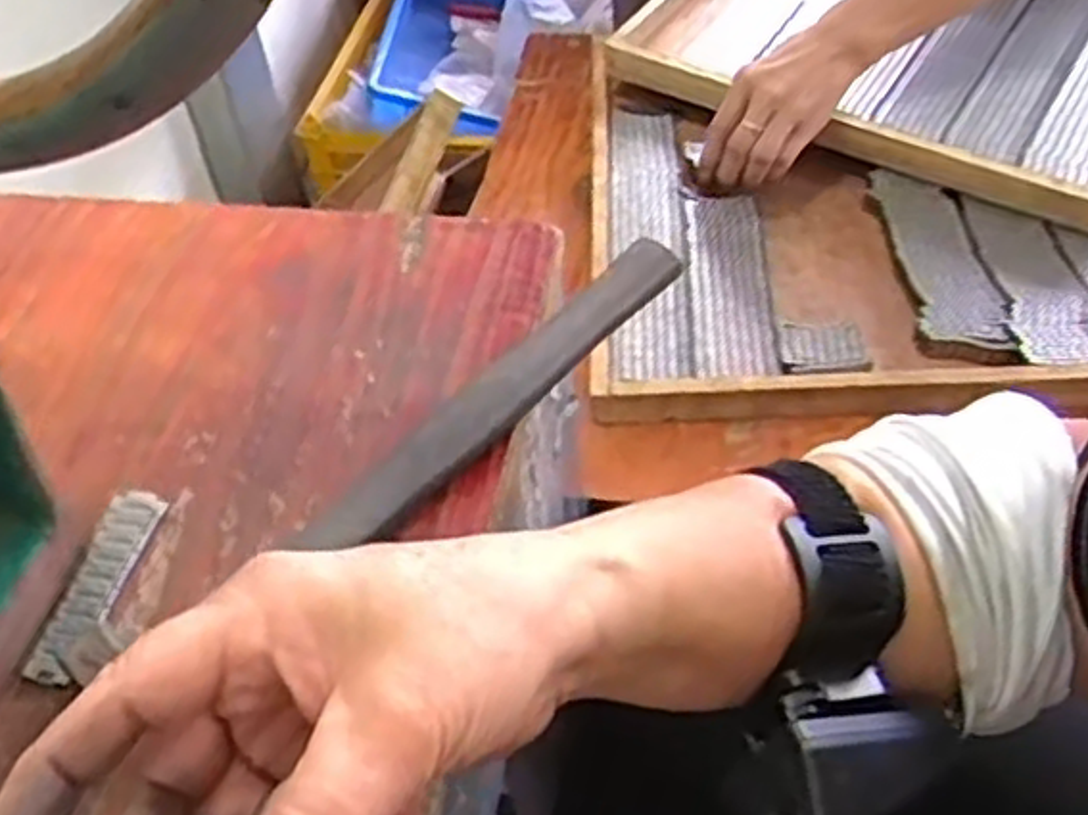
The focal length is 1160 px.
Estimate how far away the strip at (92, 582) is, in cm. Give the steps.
Edges: (156, 493), (54, 688)
True size: about 7.7 cm
Size in the image = sqrt((156 - 54)^2 + (688 - 493)^2) = 220 px
Depth = focal length * true size / size in the image = 1160 * 7.7 / 220 = 40.6 cm
